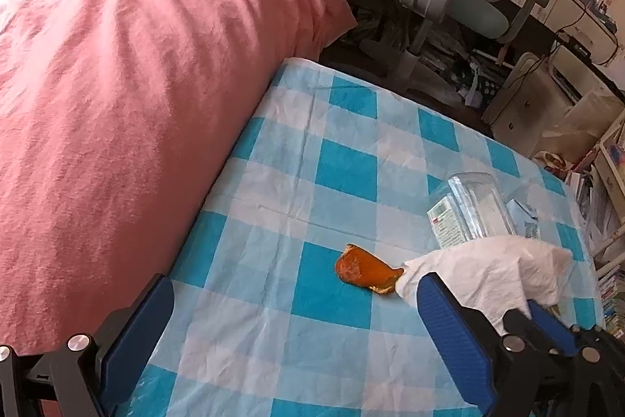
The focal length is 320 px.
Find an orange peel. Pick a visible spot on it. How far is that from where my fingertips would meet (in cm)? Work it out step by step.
Where the fingertips would meet: pixel (292, 273), depth: about 13.1 cm
Orange peel: pixel (365, 269), depth: about 20.9 cm
Forward = object depth - fingertip depth = 20.9 - 13.1 = 7.8 cm
Right of the fingertips: about 5.0 cm
Down from the fingertips: about 1.9 cm
Total distance = sqrt(forward^2 + right^2 + down^2) = sqrt(7.8^2 + 5.0^2 + 1.9^2) = 9.5 cm
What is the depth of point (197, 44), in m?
0.262
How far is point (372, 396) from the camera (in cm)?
16.8
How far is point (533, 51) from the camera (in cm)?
102.5
